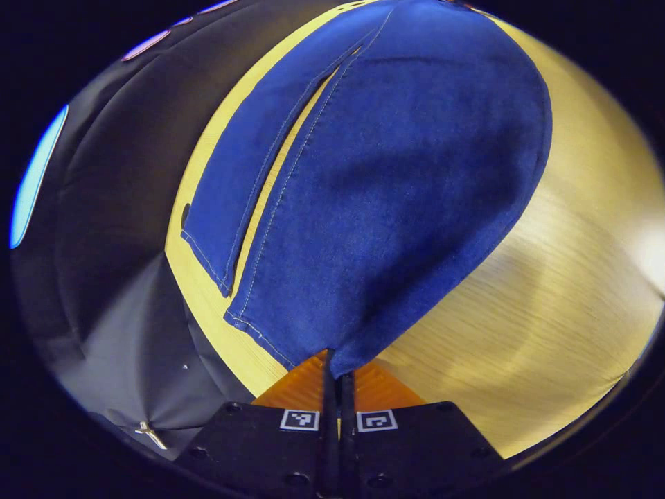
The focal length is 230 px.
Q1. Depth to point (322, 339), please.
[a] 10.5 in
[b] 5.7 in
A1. b

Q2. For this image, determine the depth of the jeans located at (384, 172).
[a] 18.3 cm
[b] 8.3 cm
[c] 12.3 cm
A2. c

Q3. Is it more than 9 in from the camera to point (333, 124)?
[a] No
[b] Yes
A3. a

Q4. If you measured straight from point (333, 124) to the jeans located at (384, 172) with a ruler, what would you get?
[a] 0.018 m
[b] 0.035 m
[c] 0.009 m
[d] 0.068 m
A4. d

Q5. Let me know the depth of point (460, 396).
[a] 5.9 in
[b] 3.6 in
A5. b

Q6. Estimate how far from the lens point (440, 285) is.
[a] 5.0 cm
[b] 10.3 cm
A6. b

